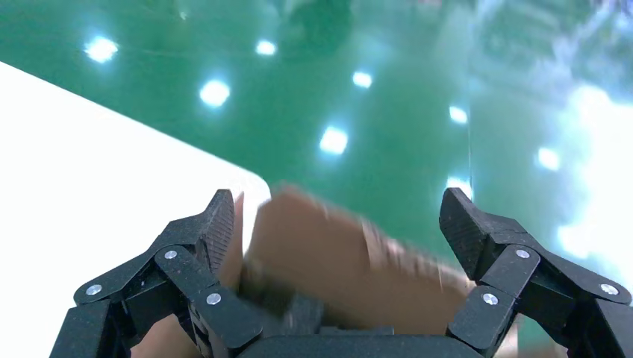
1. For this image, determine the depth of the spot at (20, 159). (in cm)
43.8cm
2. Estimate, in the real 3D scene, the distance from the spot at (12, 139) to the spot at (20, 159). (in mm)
40mm
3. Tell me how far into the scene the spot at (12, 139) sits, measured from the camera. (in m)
0.452m
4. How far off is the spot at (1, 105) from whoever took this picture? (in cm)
48.0cm
